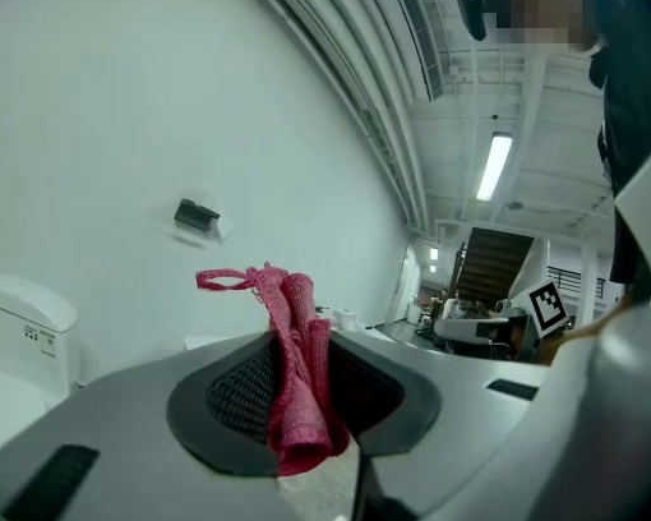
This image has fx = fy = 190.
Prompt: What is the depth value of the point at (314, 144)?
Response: 124 centimetres.

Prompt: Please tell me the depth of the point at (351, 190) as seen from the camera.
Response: 179 centimetres.

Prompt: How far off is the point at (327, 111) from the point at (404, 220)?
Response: 281 centimetres.

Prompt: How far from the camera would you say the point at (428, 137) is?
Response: 185 centimetres.

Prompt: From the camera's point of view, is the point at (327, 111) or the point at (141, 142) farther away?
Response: The point at (327, 111).

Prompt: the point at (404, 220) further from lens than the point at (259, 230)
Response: Yes.

